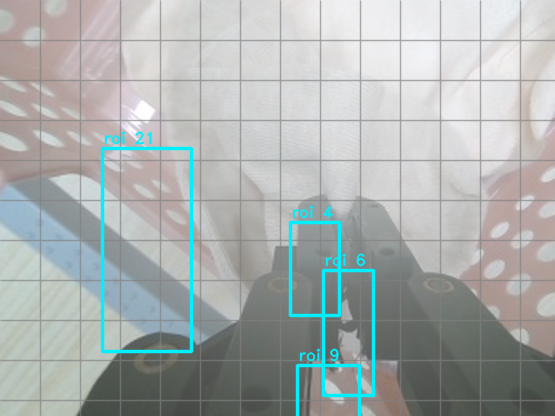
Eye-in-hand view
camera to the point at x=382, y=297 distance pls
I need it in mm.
78 millimeters from the camera.

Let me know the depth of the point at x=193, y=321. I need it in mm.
Estimated at 102 millimeters.

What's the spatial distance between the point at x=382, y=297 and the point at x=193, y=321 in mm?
roughly 52 millimeters

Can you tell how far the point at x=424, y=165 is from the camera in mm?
Somewhere near 138 millimeters.

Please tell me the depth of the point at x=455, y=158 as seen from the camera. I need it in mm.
Estimated at 136 millimeters.

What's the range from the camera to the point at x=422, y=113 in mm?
I'd say 142 millimeters.

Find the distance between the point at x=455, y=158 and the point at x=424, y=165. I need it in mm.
I get 12 millimeters.

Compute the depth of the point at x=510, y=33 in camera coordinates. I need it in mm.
It's roughly 135 millimeters from the lens.

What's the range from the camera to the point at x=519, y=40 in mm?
Approximately 137 millimeters.

